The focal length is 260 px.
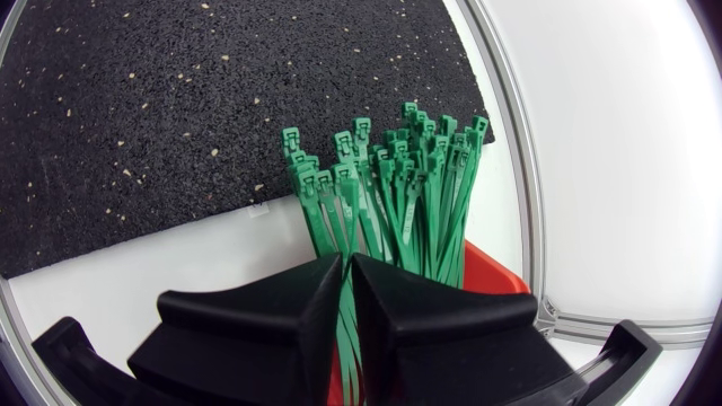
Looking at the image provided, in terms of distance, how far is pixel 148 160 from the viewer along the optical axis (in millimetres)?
126

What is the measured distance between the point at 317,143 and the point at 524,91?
15.42 inches

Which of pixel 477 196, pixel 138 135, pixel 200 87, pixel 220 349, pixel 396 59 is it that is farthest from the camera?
pixel 477 196

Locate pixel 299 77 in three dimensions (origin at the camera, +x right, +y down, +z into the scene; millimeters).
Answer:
(-39, -87, 182)

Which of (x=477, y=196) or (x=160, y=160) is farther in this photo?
(x=477, y=196)

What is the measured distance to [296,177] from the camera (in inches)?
4.46

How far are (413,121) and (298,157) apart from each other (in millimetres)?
63

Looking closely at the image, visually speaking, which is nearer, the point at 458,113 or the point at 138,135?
the point at 138,135

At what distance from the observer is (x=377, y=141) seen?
213 mm

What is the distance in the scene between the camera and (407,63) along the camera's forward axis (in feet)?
0.79

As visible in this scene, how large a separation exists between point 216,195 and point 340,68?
142 mm

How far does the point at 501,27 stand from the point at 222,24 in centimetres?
45.3

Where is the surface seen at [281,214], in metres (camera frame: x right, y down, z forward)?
(-0.050, 0.018, 0.179)

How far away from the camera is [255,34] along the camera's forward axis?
16.4cm

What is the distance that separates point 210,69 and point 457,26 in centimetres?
37.3

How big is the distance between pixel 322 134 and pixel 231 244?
4.06 inches

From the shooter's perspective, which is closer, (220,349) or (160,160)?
(220,349)

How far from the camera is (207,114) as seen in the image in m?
0.15

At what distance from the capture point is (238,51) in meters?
0.16

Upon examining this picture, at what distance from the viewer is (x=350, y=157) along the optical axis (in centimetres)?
12.3

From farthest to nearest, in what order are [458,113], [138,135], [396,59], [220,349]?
[458,113]
[396,59]
[138,135]
[220,349]

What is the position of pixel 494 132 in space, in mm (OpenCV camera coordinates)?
(222, -89, 343)

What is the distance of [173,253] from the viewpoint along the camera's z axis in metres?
0.14
